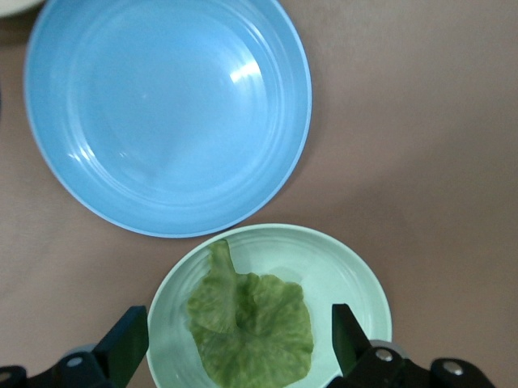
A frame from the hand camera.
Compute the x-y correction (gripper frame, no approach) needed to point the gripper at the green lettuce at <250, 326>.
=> Move the gripper 3mm right and 61mm down.
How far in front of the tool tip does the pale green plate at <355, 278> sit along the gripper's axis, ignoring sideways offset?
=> Roughly 89mm ahead of the tips.
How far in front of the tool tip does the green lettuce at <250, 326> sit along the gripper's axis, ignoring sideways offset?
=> Roughly 90mm ahead of the tips.
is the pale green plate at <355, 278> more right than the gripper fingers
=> yes
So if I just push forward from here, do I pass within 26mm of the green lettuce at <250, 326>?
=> no
